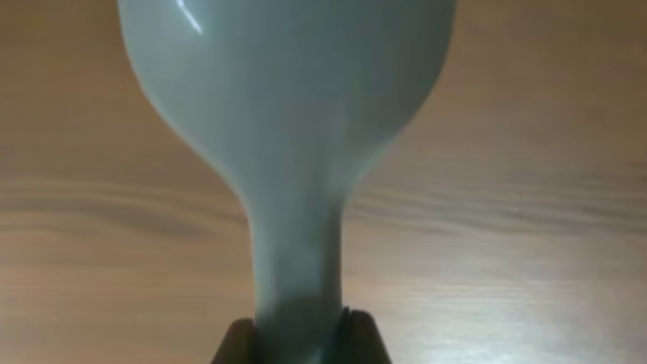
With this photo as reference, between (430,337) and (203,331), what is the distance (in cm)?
10.6

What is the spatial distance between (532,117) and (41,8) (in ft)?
0.722

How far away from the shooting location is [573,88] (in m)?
0.263

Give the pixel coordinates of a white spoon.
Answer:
(285, 2)

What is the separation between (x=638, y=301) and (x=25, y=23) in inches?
11.90

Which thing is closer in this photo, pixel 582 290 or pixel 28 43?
pixel 28 43

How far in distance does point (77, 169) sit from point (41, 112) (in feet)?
0.100

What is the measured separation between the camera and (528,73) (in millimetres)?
261

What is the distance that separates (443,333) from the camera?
0.289 m

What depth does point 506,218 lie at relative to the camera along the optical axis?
276 mm

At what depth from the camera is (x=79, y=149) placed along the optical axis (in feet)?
0.878

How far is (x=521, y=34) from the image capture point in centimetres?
25.7

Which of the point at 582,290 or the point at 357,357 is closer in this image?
the point at 357,357

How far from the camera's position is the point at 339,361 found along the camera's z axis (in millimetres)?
80

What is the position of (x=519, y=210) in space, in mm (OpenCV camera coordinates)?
(86, 12, 276)

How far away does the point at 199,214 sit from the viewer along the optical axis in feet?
0.903

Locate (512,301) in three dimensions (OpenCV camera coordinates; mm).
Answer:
(85, 54, 286)
